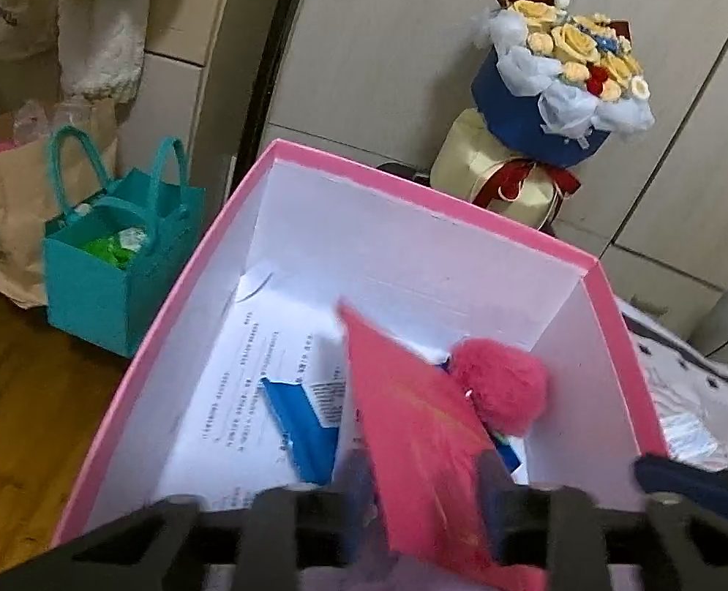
Operator: Depth of the blue tube at (301, 426) from the viewer? In cm, please.
Robot: About 25.7 cm.
Operator: distance from camera to the paper bag at (8, 197)? In cm, please.
Robot: About 77.1 cm.
Operator: Find the distance between the point at (161, 408) and the camera. In cm, please.
Robot: About 19.8 cm.
Operator: Depth ordering question: the point at (683, 267) in front of the box before wardrobe doors at (350, 213) relative to the camera? (yes/no)
Robot: No.
Operator: Is the fluffy pink pompom at (503, 388) in excess of 16 cm from the lens? (yes/no)
Robot: Yes.
Operator: Seen from the camera, which is farther off, the pink box at (412, 192) or the flower bouquet at (558, 80)?
Robot: The flower bouquet.
